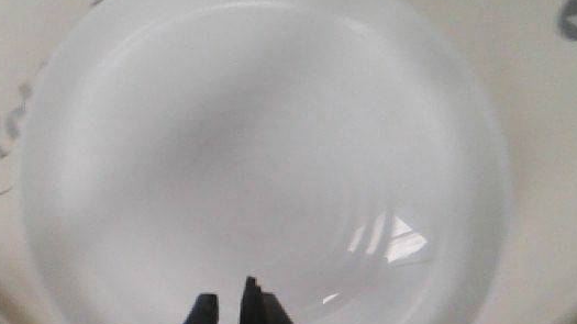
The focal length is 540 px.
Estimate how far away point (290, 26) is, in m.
0.215
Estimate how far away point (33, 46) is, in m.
0.226
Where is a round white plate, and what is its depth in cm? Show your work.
Pixel: (277, 126)
Opposite edges: (21, 159), (507, 200)
Apparent span = √((507 - 21)² + (200 - 159)²) = 488 px
True span ≈ 18.6 cm
Depth = focal length · true span / apparent span = 540 · 18.6 / 488 = 20.6 cm
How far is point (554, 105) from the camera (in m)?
0.211
